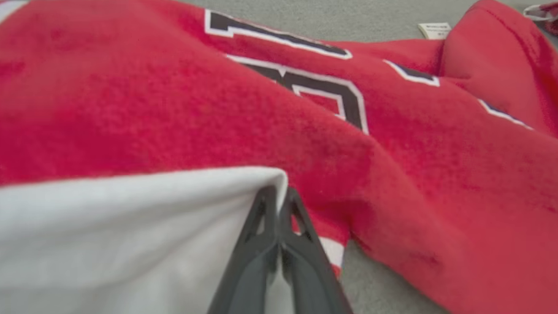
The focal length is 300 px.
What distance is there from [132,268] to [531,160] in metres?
0.176

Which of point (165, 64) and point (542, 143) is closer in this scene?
point (165, 64)

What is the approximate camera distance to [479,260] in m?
0.126

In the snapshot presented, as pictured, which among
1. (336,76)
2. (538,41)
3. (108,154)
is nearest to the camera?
(108,154)

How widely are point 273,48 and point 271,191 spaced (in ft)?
0.180

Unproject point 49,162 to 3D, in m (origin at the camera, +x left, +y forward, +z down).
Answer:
(0.067, 0.086, 0.001)

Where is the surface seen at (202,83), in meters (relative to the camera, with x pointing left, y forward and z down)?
(0.023, 0.093, -0.022)

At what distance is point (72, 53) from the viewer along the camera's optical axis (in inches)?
3.63

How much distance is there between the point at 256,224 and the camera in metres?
0.088

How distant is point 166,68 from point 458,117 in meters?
0.117

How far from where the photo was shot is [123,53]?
0.092 meters

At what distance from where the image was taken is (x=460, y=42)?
0.608 feet

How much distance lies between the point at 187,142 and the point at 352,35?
6.26 inches

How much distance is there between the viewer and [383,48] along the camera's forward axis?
17.8cm

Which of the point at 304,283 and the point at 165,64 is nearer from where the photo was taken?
the point at 304,283

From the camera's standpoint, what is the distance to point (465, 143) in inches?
5.18

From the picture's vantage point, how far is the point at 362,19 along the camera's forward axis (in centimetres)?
22.3

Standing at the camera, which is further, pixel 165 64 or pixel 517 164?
pixel 517 164

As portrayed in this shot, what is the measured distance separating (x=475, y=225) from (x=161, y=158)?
0.139 metres

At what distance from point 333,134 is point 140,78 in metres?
0.062

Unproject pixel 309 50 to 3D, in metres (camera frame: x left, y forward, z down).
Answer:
(-0.012, 0.118, -0.041)

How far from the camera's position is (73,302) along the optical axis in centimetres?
9.1

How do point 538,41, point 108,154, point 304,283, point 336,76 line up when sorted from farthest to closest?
point 538,41
point 336,76
point 108,154
point 304,283
